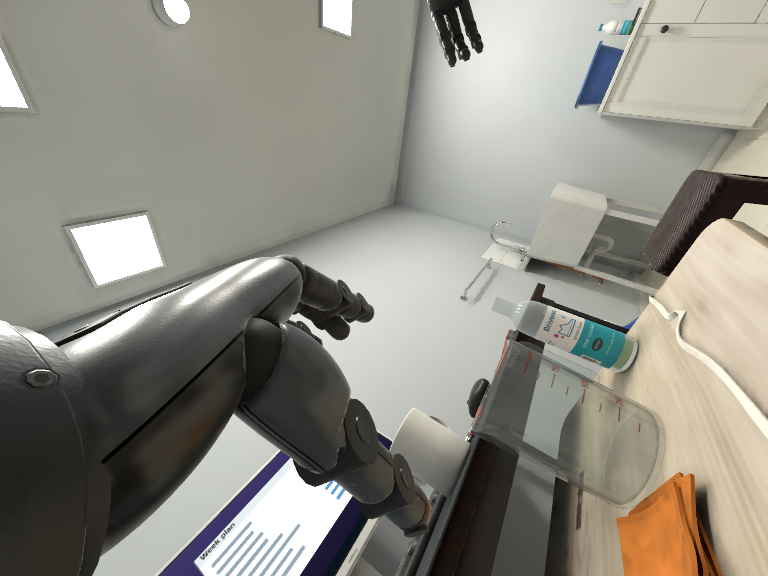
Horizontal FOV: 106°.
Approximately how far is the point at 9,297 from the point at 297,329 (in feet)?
5.846

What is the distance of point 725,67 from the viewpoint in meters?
1.546

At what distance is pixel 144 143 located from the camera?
4.303 ft

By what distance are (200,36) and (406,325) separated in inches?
66.13

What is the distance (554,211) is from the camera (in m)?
2.001

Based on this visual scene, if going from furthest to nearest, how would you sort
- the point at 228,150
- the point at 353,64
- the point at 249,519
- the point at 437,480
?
1. the point at 353,64
2. the point at 228,150
3. the point at 249,519
4. the point at 437,480

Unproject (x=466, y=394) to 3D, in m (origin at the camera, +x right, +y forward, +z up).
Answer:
(0.344, 1.211, -0.444)

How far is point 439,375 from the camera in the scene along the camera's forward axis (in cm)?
128.2

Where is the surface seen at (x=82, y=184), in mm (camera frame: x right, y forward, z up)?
(-1239, 1193, 425)

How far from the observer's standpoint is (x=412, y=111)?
2.913 metres

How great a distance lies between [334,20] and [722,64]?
2201 millimetres

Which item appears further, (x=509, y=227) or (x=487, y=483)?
(x=509, y=227)

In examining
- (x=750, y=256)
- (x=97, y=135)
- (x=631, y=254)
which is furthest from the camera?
(x=631, y=254)

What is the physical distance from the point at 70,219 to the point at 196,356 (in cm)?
172.4

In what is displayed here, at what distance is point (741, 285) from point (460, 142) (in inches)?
115.45

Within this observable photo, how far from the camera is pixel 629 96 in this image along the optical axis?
1.776 meters

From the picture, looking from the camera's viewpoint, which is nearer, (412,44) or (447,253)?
(447,253)

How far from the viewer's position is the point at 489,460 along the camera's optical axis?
14.15 inches

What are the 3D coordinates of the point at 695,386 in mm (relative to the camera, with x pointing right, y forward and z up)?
(266, 248, -84)

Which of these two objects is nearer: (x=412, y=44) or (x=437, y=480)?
(x=437, y=480)

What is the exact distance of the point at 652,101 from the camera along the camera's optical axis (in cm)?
173.4

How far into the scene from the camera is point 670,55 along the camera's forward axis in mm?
1628

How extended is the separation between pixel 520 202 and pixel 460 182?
2.005ft
